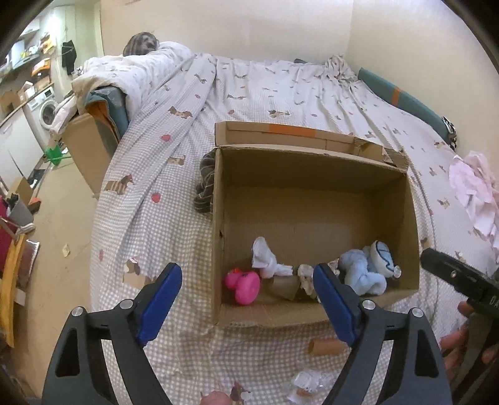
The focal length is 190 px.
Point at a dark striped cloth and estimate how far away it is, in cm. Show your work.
Position in the image: (203, 200)
Opposite edges: (202, 213), (206, 154)
Size in pixels = √((206 − 202)² + (213 − 154)²) = 59 px
Actual size ≈ 10.5 cm
Depth = focal length × actual size ÷ size in pixels = 190 × 10.5 ÷ 59 = 33.8 cm
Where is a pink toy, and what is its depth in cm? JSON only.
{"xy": [243, 283], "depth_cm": 22.5}
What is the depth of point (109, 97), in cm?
30.2
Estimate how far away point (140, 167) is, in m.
0.368
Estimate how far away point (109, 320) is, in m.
0.055
